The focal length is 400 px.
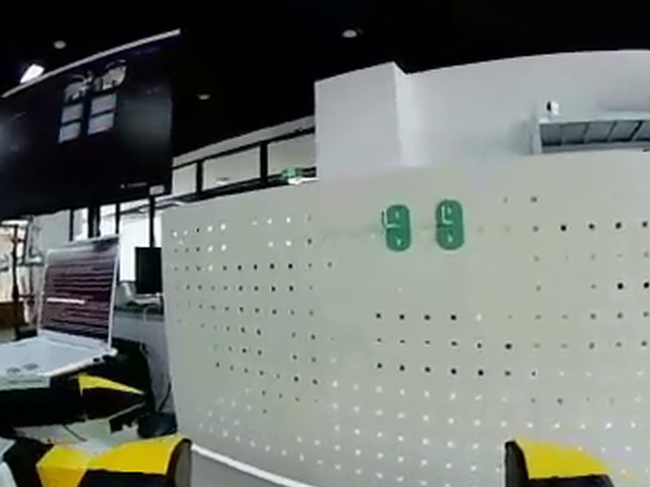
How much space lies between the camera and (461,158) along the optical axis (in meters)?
2.767

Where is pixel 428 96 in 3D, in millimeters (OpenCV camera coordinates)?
(810, -1177, 2939)

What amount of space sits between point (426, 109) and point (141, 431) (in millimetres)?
2955

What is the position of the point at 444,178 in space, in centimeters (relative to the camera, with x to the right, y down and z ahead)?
(11.0, -6.0, 35.1)

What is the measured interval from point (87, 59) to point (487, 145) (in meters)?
2.615

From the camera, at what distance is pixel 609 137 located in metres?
2.074

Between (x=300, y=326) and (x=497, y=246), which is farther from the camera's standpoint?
(x=300, y=326)

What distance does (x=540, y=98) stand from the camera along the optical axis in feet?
8.030

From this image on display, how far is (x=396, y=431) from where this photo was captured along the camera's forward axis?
36.9 cm

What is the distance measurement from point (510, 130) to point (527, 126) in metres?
0.132

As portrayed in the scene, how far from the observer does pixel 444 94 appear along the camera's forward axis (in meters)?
2.860

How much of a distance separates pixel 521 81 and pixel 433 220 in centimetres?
282.5

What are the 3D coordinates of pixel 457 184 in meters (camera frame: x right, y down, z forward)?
(0.121, -0.054, 0.345)

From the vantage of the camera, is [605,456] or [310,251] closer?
[605,456]

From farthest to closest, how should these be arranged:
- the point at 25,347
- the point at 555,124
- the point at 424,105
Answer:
the point at 424,105, the point at 555,124, the point at 25,347

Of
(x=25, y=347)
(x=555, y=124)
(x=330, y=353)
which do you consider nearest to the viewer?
(x=330, y=353)

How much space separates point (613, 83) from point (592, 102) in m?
0.247

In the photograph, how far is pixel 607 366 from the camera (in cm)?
27.0

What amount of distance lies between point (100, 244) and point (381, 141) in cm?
239.8

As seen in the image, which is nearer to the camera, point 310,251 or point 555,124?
point 310,251

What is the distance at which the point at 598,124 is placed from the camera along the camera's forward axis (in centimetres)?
189.7

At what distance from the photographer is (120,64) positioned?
0.703 metres

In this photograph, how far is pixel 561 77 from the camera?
2.361 metres
